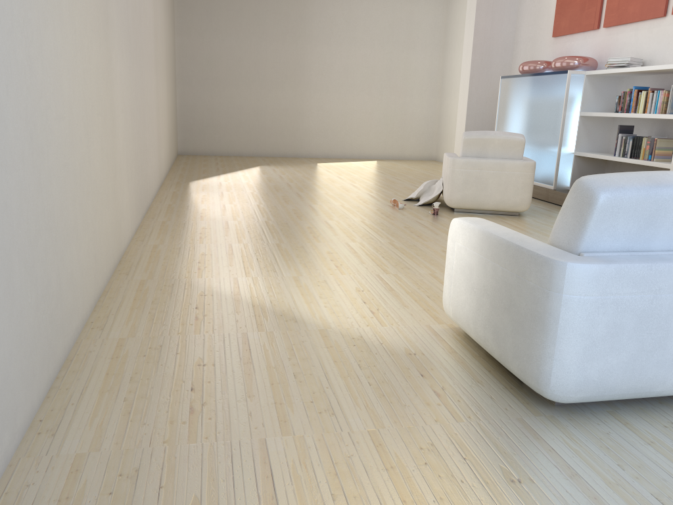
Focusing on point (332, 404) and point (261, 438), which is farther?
point (332, 404)

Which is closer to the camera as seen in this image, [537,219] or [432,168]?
[537,219]

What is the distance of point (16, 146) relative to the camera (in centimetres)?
178

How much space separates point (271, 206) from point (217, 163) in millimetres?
4442

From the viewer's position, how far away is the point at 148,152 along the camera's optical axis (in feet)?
18.8

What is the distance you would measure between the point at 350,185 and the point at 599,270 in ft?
20.3

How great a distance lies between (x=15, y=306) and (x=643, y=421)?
2115 millimetres

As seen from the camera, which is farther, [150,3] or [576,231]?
[150,3]

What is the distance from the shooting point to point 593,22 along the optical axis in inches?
288

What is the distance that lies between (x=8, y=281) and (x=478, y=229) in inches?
68.1

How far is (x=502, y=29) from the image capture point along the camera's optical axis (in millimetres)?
9184

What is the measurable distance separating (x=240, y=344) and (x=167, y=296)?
790 mm

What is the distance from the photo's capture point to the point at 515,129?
26.1 feet

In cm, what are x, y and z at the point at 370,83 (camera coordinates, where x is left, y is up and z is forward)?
(-69, 346, 1196)

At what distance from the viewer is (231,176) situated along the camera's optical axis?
8.45m

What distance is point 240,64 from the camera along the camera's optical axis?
37.2 ft

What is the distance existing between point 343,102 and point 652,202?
10.4 m

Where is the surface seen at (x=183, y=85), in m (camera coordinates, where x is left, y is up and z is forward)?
(2.95, 3.21, 11.21)

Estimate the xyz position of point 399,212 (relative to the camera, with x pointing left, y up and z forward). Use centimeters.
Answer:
(-66, 42, 608)

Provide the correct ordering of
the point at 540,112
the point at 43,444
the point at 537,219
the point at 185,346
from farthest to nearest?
the point at 540,112 → the point at 537,219 → the point at 185,346 → the point at 43,444

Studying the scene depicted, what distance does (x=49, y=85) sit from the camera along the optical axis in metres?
2.17

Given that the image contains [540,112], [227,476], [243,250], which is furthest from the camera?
[540,112]

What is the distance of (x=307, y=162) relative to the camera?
36.0 feet
